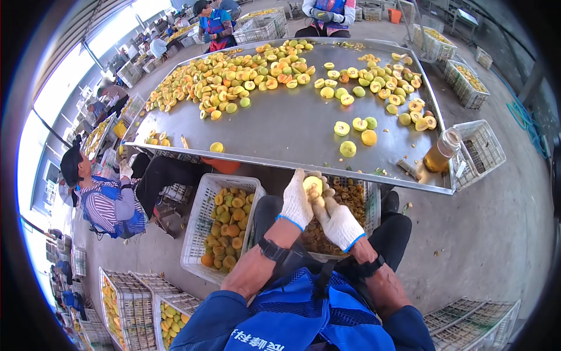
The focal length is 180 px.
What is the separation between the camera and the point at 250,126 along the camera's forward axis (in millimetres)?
812

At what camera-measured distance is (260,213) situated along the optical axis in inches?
22.51

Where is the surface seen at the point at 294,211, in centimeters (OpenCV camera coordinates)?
(0.2, 7.2, 38.4)

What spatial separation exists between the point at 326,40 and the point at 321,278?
1.48 m

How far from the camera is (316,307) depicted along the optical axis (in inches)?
10.67

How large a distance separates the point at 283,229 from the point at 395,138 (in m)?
0.60

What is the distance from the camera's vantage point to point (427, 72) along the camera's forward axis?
4.869 ft

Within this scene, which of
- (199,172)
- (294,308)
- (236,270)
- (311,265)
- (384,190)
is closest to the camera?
(294,308)

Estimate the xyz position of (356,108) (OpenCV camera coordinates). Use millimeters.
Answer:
(290, -320, 744)

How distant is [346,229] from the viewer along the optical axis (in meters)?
0.36

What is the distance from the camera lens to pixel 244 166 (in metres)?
1.18

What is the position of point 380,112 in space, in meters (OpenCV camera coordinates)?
(0.401, -0.305, 0.716)

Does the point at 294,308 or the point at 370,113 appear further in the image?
the point at 370,113

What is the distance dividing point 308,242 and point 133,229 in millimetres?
1070

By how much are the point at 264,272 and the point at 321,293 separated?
13.8cm

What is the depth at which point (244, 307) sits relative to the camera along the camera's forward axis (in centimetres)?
26.6

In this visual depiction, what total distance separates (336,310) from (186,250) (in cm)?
83.7

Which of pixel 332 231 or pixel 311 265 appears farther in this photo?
pixel 311 265

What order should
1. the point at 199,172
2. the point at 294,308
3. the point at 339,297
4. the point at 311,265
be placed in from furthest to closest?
the point at 199,172 → the point at 311,265 → the point at 339,297 → the point at 294,308

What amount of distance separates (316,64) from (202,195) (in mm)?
1042

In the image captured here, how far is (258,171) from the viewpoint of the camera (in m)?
1.16

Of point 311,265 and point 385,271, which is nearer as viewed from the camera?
point 385,271

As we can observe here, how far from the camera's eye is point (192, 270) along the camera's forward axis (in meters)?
0.72
